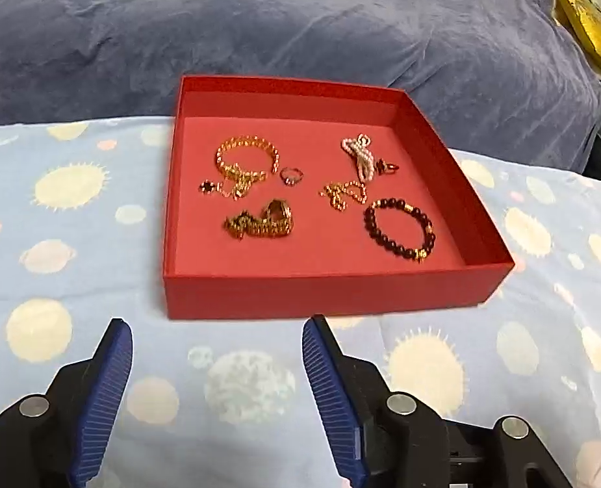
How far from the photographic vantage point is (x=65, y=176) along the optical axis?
0.30m

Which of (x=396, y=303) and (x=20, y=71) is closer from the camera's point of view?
(x=396, y=303)

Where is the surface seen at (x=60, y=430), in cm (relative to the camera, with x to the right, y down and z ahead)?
(-4.5, 3.8, 6.3)

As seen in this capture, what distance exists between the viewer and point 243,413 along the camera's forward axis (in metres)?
0.21

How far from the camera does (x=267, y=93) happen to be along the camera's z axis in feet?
1.26

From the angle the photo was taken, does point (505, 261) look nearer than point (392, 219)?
Yes

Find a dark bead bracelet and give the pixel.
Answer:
(399,229)

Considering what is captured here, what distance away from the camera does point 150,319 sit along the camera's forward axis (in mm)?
237

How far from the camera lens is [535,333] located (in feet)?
0.97

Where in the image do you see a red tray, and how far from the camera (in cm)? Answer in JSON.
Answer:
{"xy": [320, 295], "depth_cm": 24.1}

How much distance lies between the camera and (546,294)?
321mm

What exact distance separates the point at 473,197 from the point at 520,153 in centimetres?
78.6

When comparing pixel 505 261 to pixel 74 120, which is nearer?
pixel 505 261

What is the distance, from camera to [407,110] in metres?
0.41

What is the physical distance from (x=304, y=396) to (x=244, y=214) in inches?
5.54

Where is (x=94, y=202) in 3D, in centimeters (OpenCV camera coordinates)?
(-16.2, -3.3, 28.8)

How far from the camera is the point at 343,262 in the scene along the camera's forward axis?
0.991 feet

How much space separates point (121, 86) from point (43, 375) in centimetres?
67.5

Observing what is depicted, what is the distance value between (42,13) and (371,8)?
0.71m
